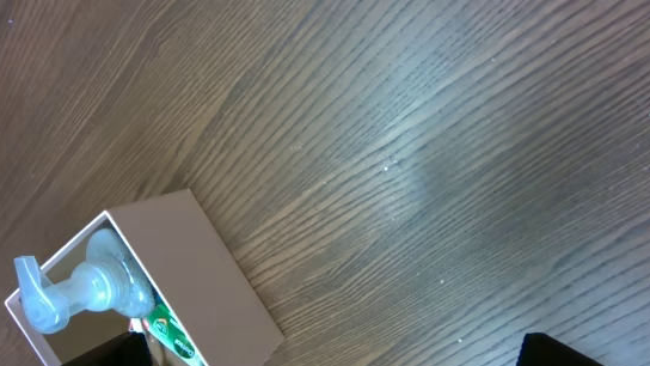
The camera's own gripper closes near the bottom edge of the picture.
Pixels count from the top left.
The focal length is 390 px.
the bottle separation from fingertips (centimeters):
27.2
